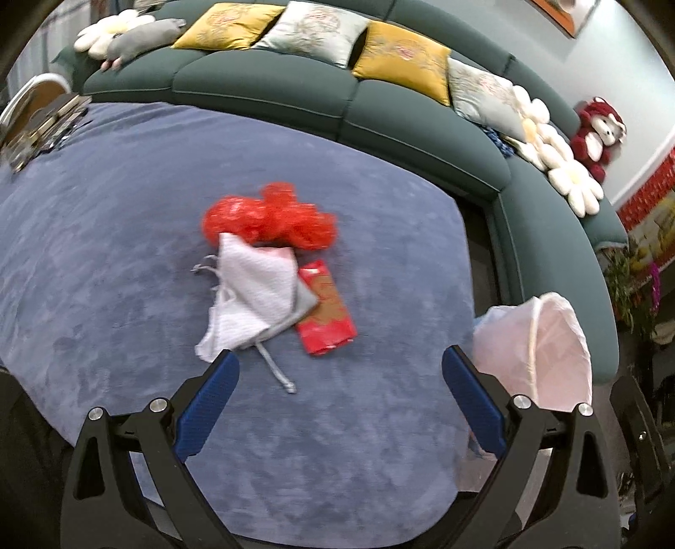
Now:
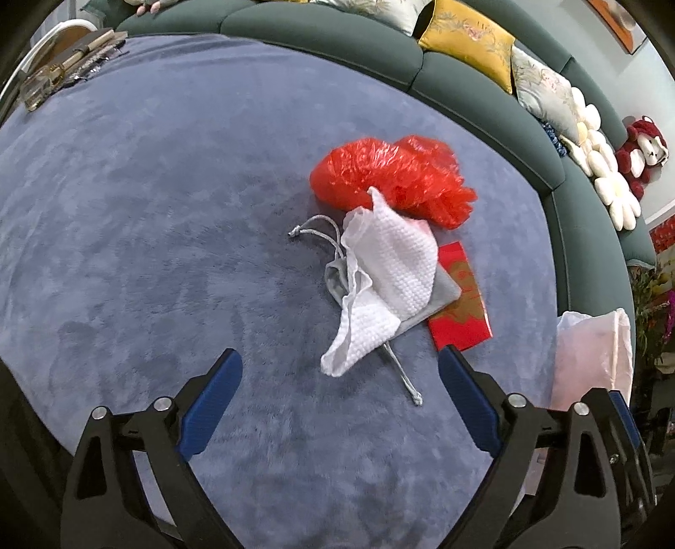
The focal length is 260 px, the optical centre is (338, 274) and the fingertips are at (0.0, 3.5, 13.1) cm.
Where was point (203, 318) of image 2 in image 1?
[140, 330]
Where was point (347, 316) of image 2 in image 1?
[214, 320]
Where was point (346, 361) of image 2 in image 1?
[214, 350]
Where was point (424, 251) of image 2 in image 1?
[276, 271]
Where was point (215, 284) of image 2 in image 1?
[148, 307]
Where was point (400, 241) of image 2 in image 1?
[248, 267]
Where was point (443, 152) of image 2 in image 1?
[290, 193]
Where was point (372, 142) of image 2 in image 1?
[229, 199]
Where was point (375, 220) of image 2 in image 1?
[224, 255]
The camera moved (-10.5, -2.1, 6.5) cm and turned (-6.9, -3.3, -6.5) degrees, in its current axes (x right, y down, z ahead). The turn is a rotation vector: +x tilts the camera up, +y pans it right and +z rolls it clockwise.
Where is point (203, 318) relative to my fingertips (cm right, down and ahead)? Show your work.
Match in image 1: (140, 330)
Lens distortion: too large to triangulate
Depth by eye: about 15.9 cm
Right of the camera: about -9.3 cm
Down from the camera: about 3.0 cm
From the fingertips = (right, down, depth) - fingertips = (-9.3, 3.0, 15.9) - (0.0, 3.5, 13.1) = (-9.3, -0.5, 2.8) cm
Is that point where the fingertips would close? no
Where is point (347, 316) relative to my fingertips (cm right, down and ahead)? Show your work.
Match in image 1: (214, 320)
Lens distortion: too large to triangulate
Depth by eye: about 15.1 cm
Right of the camera = (x - centre x) * depth / focal length = (347 - 338) * 15.1 / 260 = 0.5 cm
Down from the camera = (y - centre y) * depth / focal length = (316 - 274) * 15.1 / 260 = 2.4 cm
From the fingertips = (right, down, depth) - fingertips = (0.5, 2.4, 15.1) - (0.0, 3.5, 13.1) = (0.5, -1.1, 2.0) cm
Is that point where the fingertips would close? no
